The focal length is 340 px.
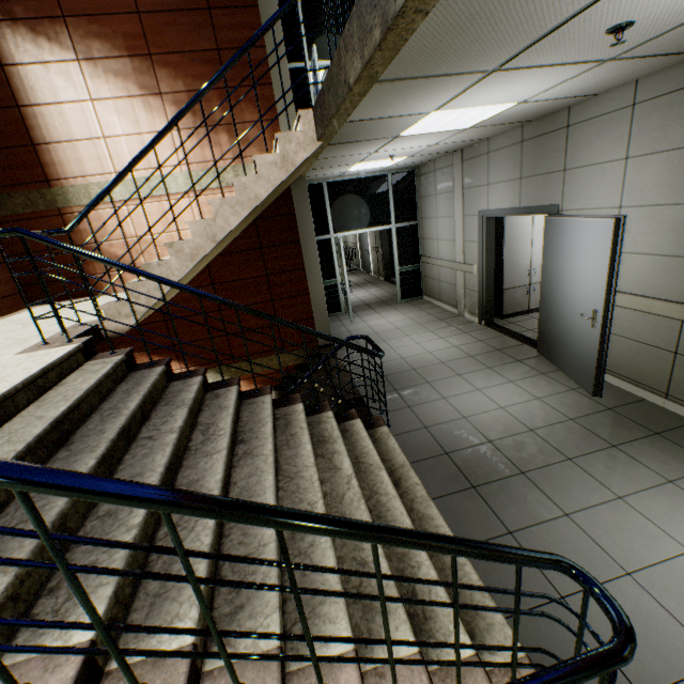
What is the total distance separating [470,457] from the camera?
346cm

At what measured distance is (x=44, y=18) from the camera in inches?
189

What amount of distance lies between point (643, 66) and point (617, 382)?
128 inches

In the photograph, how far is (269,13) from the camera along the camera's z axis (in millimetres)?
5270

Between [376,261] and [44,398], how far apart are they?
1162 cm

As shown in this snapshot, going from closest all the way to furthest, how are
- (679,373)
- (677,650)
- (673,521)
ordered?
(677,650)
(673,521)
(679,373)

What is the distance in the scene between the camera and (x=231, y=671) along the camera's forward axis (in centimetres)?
121

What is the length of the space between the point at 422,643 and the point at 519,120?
555 centimetres

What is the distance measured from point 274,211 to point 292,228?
0.43m

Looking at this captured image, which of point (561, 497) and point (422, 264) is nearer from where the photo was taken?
point (561, 497)

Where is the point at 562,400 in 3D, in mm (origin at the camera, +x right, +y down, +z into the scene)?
(2677, 707, 4148)

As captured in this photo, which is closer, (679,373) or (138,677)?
(138,677)

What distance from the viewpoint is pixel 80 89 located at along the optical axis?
511 centimetres

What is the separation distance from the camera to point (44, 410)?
2.16 meters

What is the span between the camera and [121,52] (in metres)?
5.08

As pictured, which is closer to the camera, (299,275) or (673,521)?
(673,521)

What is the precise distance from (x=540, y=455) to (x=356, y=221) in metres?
6.74

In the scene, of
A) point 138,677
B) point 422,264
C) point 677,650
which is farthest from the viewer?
point 422,264

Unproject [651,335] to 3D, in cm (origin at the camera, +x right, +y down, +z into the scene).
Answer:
(340, -8, 375)

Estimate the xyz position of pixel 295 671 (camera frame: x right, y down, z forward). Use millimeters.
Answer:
(-196, 1391, 1442)

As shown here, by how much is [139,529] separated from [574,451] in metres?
3.66

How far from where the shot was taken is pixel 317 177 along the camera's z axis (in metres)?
7.47

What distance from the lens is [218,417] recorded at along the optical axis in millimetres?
2830
